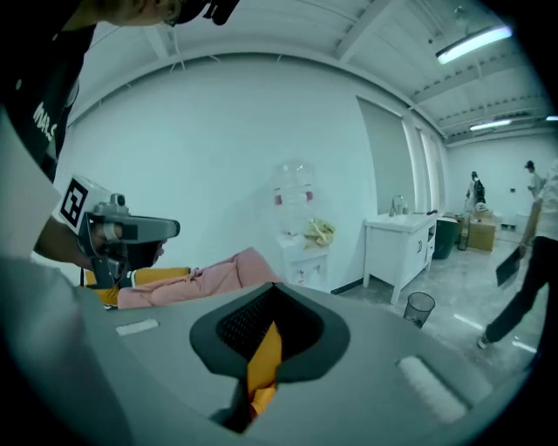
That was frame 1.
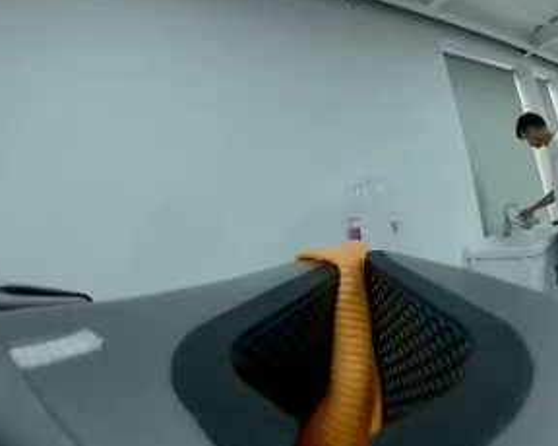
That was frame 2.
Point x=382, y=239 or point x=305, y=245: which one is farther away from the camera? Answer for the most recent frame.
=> point x=305, y=245
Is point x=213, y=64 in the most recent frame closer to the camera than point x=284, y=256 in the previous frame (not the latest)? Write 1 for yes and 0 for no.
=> 0
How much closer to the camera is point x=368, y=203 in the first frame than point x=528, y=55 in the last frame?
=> 1.017 m
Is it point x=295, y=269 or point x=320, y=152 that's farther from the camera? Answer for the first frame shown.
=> point x=320, y=152
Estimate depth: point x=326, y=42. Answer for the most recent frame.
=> 1.604 m
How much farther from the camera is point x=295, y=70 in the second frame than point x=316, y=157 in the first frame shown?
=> 0.487 m
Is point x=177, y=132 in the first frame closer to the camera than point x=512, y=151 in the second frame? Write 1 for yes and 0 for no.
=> 1
